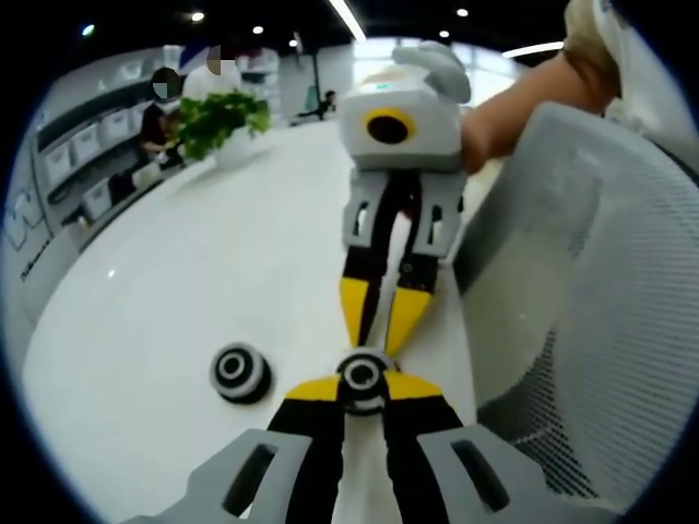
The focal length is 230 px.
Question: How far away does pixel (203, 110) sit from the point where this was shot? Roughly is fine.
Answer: 0.47 m

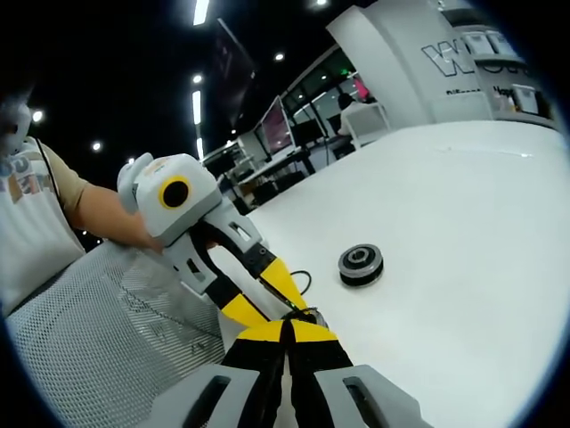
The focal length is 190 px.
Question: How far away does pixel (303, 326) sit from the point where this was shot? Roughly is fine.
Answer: 0.09 m

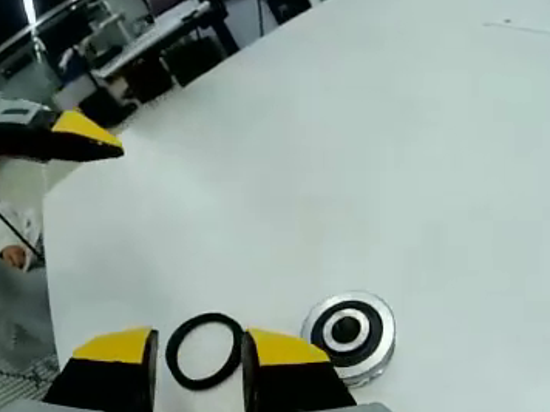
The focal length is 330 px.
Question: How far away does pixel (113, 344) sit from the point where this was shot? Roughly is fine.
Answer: 0.08 m

